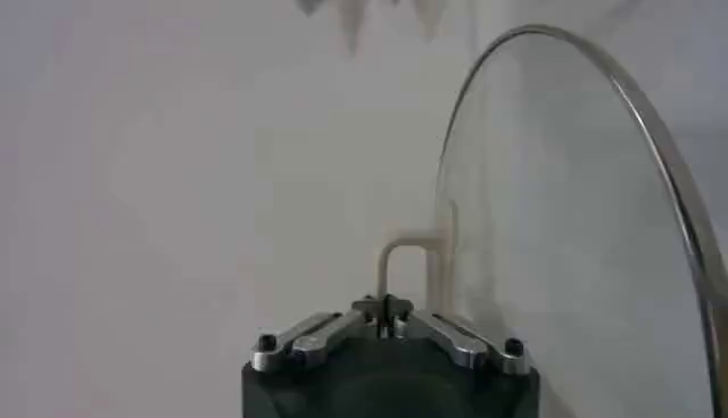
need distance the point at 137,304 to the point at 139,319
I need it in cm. I'd say 2.2 centimetres.
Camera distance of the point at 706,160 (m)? I'd say 0.220 metres.
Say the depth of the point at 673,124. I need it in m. 0.240 metres, roughly.
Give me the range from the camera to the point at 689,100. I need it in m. Around 0.227 metres.
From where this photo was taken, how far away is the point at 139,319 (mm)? That's 545 millimetres.
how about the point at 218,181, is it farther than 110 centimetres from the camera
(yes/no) No.
